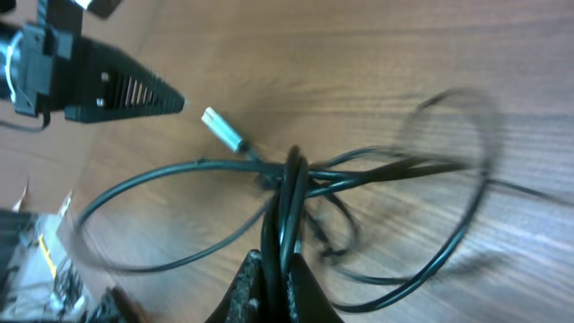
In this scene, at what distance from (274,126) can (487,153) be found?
0.290m

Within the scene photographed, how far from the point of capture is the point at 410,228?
0.315 meters

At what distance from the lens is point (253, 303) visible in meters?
0.063

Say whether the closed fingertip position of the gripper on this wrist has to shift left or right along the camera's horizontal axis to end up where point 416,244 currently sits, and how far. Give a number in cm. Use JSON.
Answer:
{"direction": "right", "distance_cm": 14.0}

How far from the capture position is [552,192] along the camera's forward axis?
259 millimetres

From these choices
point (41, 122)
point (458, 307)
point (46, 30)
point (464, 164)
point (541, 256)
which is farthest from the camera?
point (41, 122)

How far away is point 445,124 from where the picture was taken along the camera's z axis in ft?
1.074

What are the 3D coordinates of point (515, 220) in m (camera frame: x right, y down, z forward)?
(0.214, 0.056, 0.267)

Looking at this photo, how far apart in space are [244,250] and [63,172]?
68.9cm

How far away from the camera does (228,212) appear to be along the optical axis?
0.474m

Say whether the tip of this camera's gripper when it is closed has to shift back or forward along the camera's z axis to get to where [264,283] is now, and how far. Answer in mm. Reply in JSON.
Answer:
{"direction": "back", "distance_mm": 21}

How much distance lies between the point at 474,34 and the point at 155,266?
61.0 cm

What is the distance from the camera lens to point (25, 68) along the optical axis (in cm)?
20.4

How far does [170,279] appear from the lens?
502 mm

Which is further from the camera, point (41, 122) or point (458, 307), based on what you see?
point (41, 122)

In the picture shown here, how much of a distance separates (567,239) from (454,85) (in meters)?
0.183

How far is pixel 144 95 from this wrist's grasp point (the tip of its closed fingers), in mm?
220

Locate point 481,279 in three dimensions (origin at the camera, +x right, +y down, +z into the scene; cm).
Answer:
(18.3, 11.1, 26.8)

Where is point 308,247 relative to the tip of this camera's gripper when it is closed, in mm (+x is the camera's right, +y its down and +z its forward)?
(32, 77, 281)

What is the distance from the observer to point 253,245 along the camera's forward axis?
1.395 ft

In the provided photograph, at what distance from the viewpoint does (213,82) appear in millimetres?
613

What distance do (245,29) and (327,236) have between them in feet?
1.516

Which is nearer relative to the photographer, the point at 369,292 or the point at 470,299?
the point at 470,299

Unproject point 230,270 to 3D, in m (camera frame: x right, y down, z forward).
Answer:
(-0.082, 0.166, 0.436)

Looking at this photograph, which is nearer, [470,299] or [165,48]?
[470,299]

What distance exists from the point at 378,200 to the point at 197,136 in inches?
15.12

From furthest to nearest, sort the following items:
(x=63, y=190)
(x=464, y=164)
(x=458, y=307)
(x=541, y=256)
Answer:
(x=63, y=190), (x=464, y=164), (x=458, y=307), (x=541, y=256)
